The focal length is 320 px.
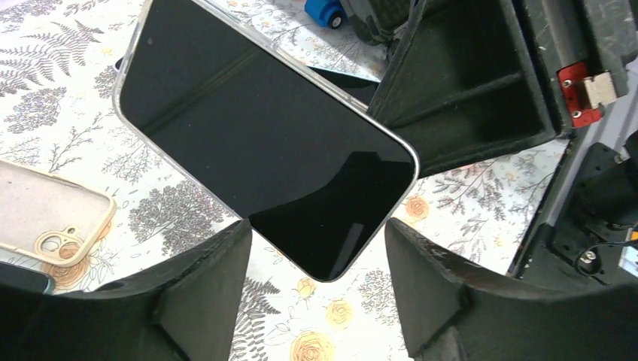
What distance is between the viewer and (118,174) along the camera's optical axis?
34.0cm

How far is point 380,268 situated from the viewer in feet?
1.08

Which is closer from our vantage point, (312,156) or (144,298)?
(144,298)

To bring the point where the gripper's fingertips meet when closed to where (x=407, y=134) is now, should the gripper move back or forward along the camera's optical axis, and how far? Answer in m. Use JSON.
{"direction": "back", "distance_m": 0.022}

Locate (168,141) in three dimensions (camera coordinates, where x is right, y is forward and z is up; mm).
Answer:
(-75, 159, 21)

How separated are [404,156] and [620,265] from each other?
39.6 cm

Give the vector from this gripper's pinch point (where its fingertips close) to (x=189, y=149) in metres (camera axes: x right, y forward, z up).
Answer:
(-0.061, 0.006, 0.035)

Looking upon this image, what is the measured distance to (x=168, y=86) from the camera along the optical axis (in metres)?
0.15

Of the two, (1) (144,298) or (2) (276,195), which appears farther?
(2) (276,195)

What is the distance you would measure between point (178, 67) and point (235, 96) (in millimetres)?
34

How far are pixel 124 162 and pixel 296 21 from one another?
1.062 ft

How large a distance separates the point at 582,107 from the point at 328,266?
107 mm

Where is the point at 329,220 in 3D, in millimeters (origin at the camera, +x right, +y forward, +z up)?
(4, 137, -15)

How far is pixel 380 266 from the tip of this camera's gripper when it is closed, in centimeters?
20.1

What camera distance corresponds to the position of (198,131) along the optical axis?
0.498ft

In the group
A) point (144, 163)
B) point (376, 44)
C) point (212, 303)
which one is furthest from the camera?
point (376, 44)

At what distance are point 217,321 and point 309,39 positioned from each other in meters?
0.46

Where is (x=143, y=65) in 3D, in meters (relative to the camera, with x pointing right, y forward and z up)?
(-0.086, 0.156, 0.058)

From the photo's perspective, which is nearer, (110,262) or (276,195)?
(276,195)

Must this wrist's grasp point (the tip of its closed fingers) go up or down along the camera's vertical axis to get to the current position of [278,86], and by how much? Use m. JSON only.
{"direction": "up", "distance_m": 0.059}

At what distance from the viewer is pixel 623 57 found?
0.306ft

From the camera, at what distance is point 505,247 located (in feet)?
1.17

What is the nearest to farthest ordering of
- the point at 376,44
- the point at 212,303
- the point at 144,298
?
the point at 144,298 → the point at 212,303 → the point at 376,44

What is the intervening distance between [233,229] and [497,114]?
0.352 feet

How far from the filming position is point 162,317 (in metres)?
0.07

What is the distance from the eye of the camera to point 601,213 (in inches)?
14.62

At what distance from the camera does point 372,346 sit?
0.957 ft
